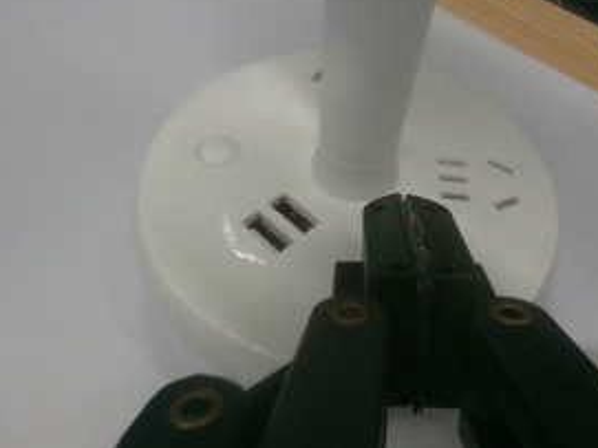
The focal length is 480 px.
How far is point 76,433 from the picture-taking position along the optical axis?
12.1 cm

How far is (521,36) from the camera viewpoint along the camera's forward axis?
260mm

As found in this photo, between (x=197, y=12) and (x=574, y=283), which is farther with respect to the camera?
(x=197, y=12)

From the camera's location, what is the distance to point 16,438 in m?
0.120

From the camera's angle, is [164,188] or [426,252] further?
[164,188]

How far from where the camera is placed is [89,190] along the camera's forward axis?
6.49 inches

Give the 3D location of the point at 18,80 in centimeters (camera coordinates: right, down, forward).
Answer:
(-10.8, -5.6, 19.8)

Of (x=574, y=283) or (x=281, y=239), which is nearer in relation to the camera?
(x=281, y=239)

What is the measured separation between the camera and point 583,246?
151 millimetres

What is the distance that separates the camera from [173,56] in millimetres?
209

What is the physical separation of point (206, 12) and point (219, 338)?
17.9cm

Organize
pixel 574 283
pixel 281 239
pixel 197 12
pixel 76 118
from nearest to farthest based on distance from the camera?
pixel 281 239, pixel 574 283, pixel 76 118, pixel 197 12

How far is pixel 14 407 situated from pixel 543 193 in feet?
0.479

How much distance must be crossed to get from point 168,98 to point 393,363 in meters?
0.151

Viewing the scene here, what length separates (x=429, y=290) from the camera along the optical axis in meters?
0.075

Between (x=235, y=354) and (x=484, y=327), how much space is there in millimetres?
58

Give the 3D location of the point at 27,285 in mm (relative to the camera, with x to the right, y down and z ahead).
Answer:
(-76, 17, 144)

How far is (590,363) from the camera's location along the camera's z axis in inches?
2.31

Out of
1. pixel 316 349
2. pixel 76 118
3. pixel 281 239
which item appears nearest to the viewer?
pixel 316 349

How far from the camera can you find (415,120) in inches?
5.61

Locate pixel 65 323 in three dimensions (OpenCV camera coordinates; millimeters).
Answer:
(-62, 27, 137)

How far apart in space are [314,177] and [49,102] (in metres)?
0.121

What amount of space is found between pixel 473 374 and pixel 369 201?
0.060m
